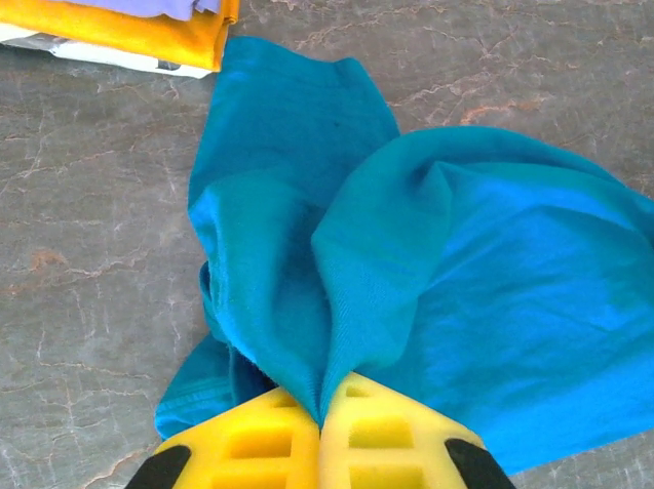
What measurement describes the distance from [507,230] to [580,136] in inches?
6.06

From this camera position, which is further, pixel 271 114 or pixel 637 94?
pixel 637 94

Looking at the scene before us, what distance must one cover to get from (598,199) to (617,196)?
1.8 centimetres

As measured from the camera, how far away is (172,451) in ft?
0.20

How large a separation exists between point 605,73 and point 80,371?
481mm

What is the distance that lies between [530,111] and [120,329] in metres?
0.36

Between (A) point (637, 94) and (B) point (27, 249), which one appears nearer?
(B) point (27, 249)

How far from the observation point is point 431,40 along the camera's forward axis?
0.33 m

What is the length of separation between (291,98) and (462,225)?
0.15 m

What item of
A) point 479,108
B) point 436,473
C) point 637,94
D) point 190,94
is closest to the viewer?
point 436,473

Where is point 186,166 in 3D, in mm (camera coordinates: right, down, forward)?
(-95, -53, 270)

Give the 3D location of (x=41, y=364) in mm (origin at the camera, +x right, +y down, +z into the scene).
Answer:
(-170, 72, 237)

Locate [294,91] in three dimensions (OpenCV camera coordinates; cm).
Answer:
(-2.3, -10.8, 28.5)

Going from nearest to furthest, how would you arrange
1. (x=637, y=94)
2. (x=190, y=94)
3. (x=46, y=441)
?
(x=46, y=441) < (x=190, y=94) < (x=637, y=94)

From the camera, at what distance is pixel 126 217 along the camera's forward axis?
0.26 m

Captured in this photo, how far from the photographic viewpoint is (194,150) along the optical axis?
0.27 metres

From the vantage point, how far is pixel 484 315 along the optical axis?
0.26m

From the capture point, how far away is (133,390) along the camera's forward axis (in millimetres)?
247

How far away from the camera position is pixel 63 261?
246 millimetres

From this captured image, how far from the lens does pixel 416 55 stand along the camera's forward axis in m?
0.32

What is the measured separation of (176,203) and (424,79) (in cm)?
21.3

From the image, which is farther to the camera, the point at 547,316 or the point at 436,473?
the point at 547,316

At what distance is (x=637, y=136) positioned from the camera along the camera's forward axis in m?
0.37
